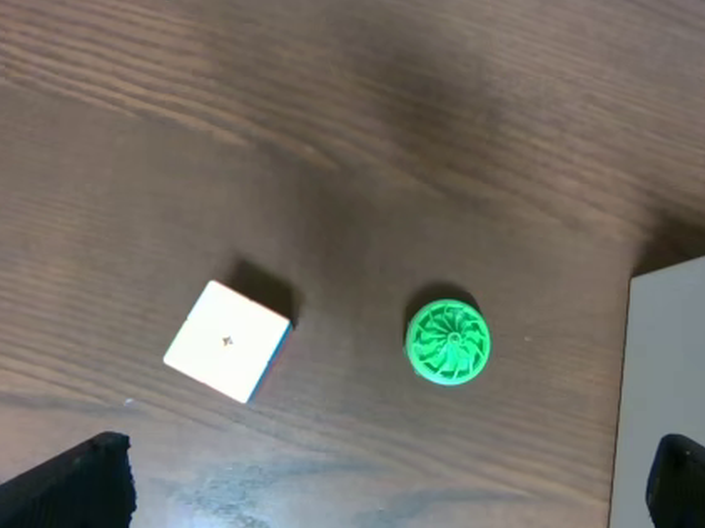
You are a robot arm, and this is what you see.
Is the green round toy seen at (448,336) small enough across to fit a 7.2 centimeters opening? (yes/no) Yes.
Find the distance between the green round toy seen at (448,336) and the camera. Approximately 13.0 inches.
